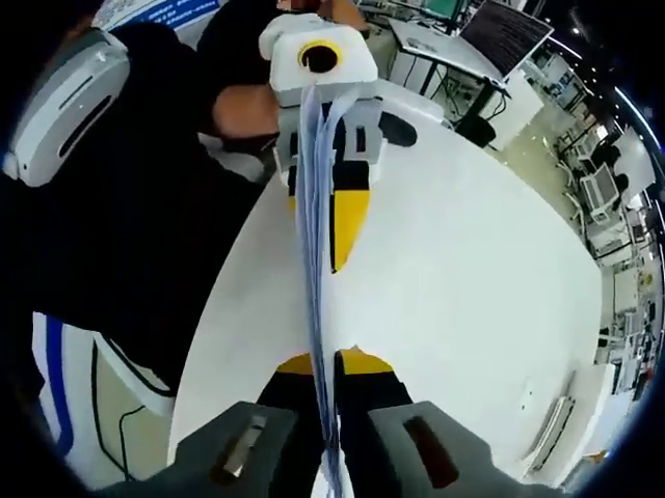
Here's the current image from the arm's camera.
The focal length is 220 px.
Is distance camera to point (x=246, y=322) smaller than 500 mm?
yes
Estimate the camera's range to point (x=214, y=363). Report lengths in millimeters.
approx. 222 mm
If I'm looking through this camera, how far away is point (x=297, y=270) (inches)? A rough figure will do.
approx. 11 in
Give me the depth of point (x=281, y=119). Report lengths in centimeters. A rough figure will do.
approx. 14 cm
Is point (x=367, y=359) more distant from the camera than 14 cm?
no
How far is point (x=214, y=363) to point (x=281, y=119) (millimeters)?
approx. 280 mm
